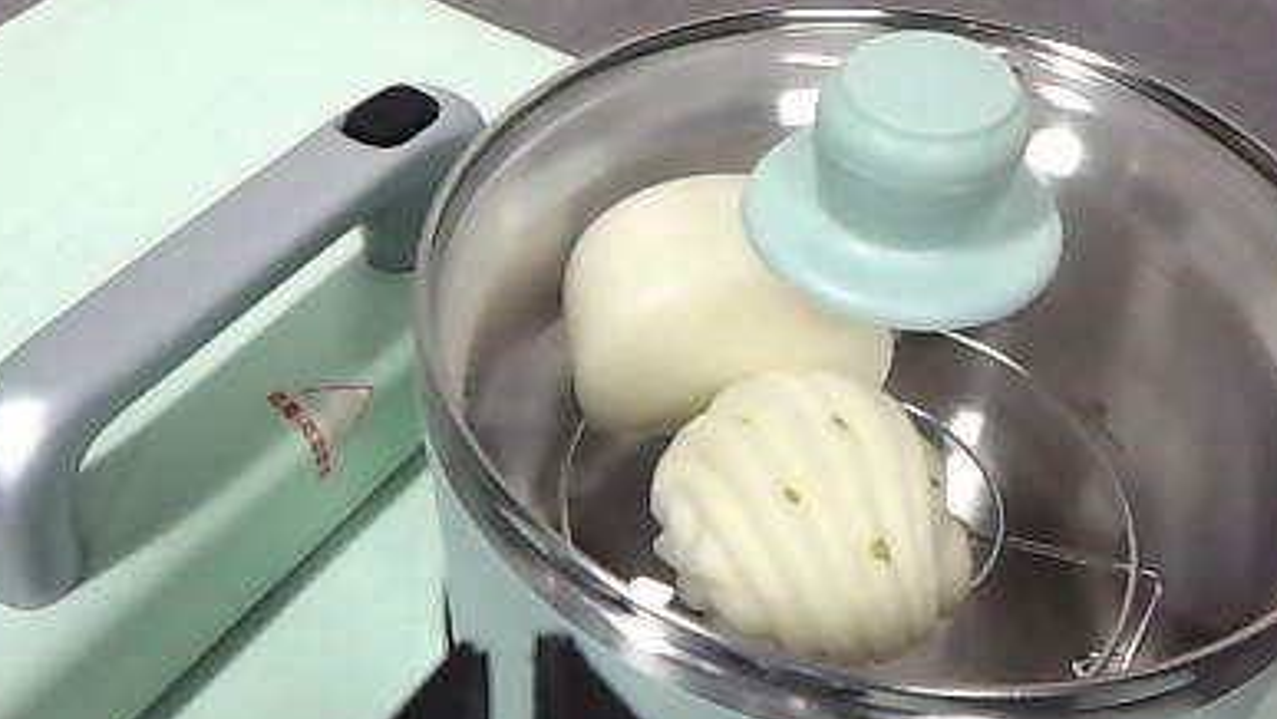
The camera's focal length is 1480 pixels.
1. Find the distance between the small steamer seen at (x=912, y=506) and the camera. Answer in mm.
The depth of the small steamer seen at (x=912, y=506) is 248 mm.
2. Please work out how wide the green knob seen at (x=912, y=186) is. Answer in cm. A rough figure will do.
The real-world width of the green knob seen at (x=912, y=186) is close to 4 cm.
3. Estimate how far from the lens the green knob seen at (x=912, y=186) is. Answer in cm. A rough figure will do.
Seen from the camera, the green knob seen at (x=912, y=186) lies at a depth of 21 cm.
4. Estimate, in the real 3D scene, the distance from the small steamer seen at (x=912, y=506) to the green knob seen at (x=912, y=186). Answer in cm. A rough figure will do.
In the real scene, the small steamer seen at (x=912, y=506) and the green knob seen at (x=912, y=186) are separated by 6 cm, point to point.
